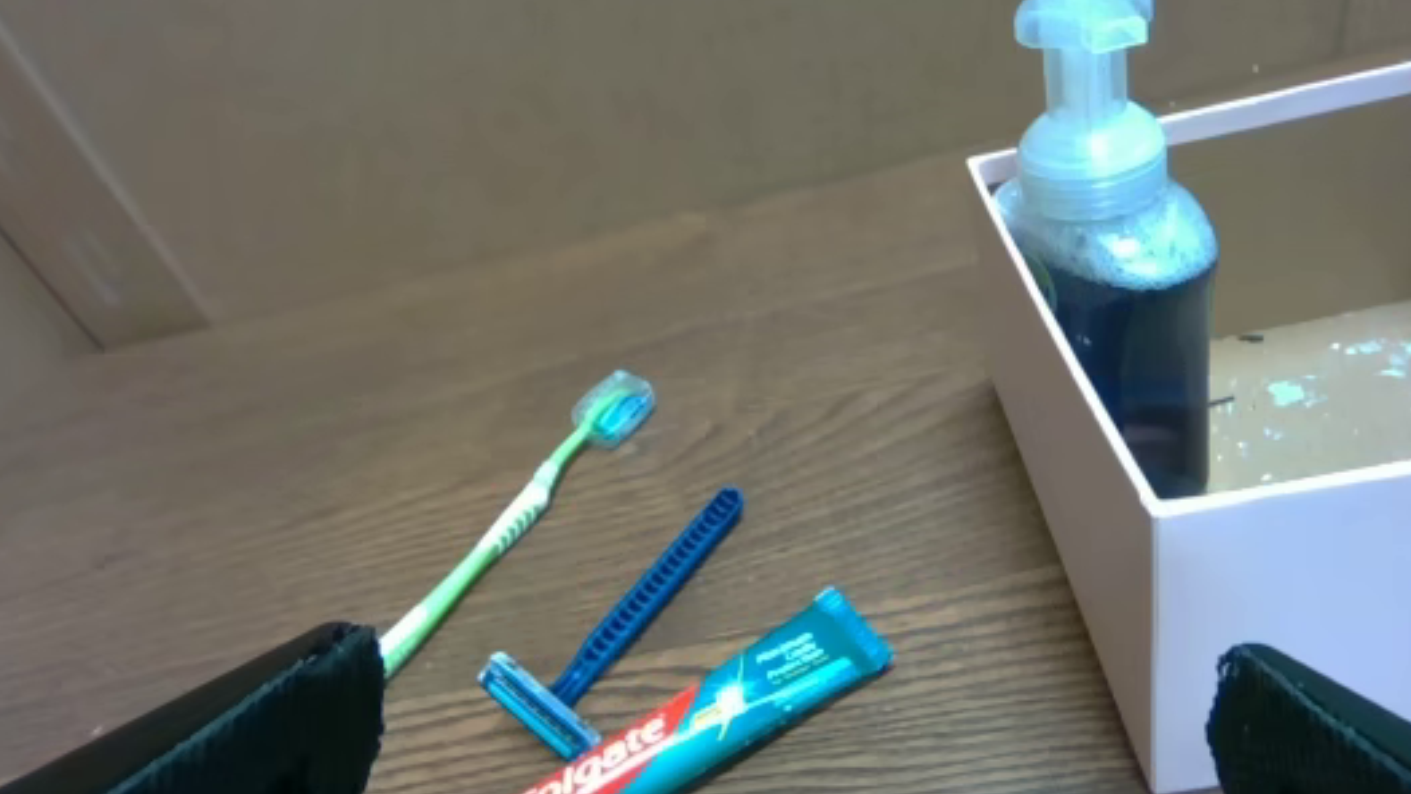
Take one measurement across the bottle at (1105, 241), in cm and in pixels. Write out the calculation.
Actual span ≈ 5.2 cm
Edges: (1027, 263), (1206, 215)
Span in the image = sqrt((1206 - 1027)^2 + (263 - 215)^2) = 185 px
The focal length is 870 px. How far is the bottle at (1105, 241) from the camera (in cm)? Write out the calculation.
Depth = focal length * actual span / span in the image = 870 * 5.2 / 185 = 24.5 cm
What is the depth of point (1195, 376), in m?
0.267
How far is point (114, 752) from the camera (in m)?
0.063
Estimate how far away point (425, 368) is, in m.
0.504
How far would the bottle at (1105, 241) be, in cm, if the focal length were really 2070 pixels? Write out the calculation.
Depth = focal length * actual span / span in the image = 2070 * 5.2 / 185 = 58.2 cm
